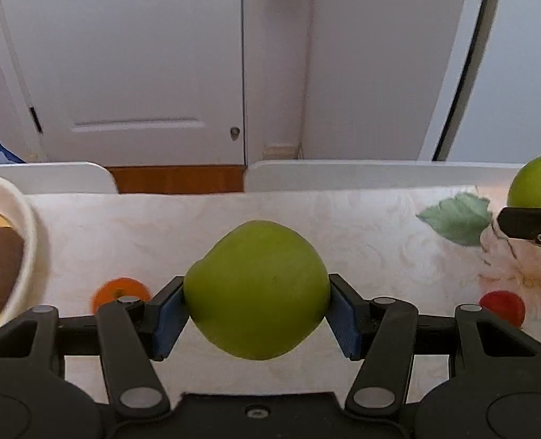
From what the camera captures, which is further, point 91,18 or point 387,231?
point 91,18

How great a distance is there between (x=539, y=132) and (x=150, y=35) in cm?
103.8

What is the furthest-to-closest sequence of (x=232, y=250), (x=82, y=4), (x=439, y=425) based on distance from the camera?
1. (x=82, y=4)
2. (x=232, y=250)
3. (x=439, y=425)

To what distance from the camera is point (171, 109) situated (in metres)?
1.241

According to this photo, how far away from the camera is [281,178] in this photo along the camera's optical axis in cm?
29.9

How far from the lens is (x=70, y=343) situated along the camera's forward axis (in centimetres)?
9.1

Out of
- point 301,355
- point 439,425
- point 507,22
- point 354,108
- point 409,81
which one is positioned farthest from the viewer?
point 354,108

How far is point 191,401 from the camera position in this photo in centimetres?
6.2

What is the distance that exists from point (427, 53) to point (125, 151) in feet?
4.057

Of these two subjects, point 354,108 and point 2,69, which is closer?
point 354,108

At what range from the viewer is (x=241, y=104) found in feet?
4.082

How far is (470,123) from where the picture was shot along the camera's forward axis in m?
0.355

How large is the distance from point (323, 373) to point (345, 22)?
2.057ft

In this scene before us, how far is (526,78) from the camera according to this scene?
1.025ft

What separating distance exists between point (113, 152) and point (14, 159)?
379 mm

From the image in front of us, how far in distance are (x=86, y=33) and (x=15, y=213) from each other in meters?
0.990

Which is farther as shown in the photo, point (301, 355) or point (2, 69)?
point (2, 69)

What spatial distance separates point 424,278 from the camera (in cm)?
26.9

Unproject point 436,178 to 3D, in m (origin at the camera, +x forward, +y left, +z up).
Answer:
(0.304, -0.137, 0.032)

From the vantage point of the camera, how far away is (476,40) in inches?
11.58

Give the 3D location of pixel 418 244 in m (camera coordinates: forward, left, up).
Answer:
(0.288, -0.113, -0.020)

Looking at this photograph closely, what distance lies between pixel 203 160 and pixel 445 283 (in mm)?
1242

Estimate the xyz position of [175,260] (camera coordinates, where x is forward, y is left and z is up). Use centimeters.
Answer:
(27.1, 6.7, -2.9)
